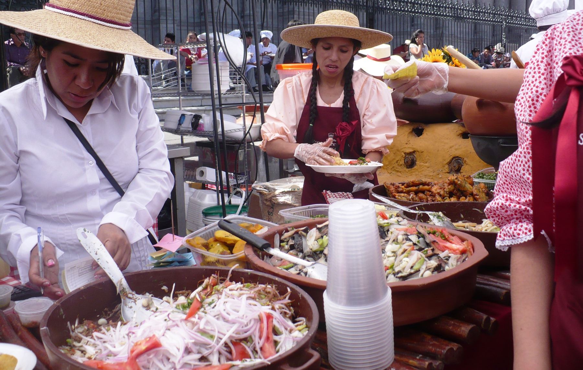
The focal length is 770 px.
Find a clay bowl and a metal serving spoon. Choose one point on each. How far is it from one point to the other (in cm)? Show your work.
Clay bowl: at (402, 292), depth ~ 149.4 cm
Metal serving spoon: at (266, 247), depth ~ 161.6 cm
Difference across the image ~ 28.0 cm
Depth difference = 161.6 - 149.4 = 12.2 cm
Straight-line distance = sqrt(difference across the image**2 + depth difference**2) = sqrt(28.0**2 + 12.2**2) = 30.5 cm
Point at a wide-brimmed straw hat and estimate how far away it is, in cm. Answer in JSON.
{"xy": [335, 30], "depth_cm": 296.5}
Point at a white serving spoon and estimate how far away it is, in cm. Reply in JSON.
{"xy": [110, 268], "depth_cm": 152.2}
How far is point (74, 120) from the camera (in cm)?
199.9
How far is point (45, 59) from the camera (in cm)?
195.0
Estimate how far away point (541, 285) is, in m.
1.500
